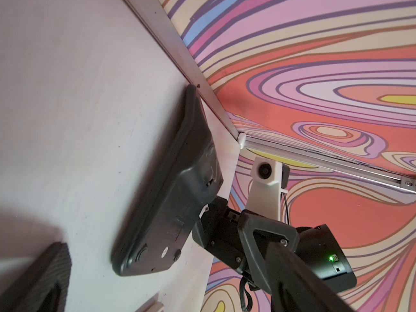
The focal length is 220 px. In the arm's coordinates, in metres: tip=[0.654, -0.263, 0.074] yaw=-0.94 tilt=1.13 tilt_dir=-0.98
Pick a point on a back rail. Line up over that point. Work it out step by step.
Back rail: at (169, 32)
Going straight down, the gripper lands at: (92, 214)
Offset right in the image ≈ 0.110 m
Offset up in the image ≈ 0.074 m
Image right, in the arm's axes = (cos(yaw), sin(yaw)) = (cos(-0.94), sin(-0.94)) = (0.590, -0.808)
Image up, in the arm's axes = (-sin(yaw), cos(yaw)) = (0.808, 0.590)
Move = offset right · image right + offset up · image up = 0.110 · (0.590, -0.808) + 0.074 · (0.808, 0.590) = (0.125, -0.045) m
New position = tip + move = (0.654, -0.263) + (0.125, -0.045) = (0.779, -0.308) m
Length of the move = √(0.125² + (-0.045)²) = 0.133 m
Lined up before the move (within 0.02 m)? 0.133 ≥ 0.02, so no
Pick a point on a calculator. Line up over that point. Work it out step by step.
Calculator: at (169, 199)
Going straight down, the gripper lands at: (92, 214)
Offset right in the image ≈ 0.051 m
Offset up in the image ≈ -0.027 m (measured parallel to the ground, though from here the point appears above the landing spot)
Image right, in the arm's axes = (cos(yaw), sin(yaw)) = (cos(-0.94), sin(-0.94)) = (0.590, -0.808)
Image up, in the arm's axes = (-sin(yaw), cos(yaw)) = (0.808, 0.590)
Move = offset right · image right + offset up · image up = 0.051 · (0.590, -0.808) + (-0.027) · (0.808, 0.590) = (0.008, -0.057) m
New position = tip + move = (0.654, -0.263) + (0.008, -0.057) = (0.662, -0.320) m
Length of the move = √(0.008² + (-0.057)²) = 0.058 m
Lined up before the move (within 0.02 m)? 0.058 ≥ 0.02, so no
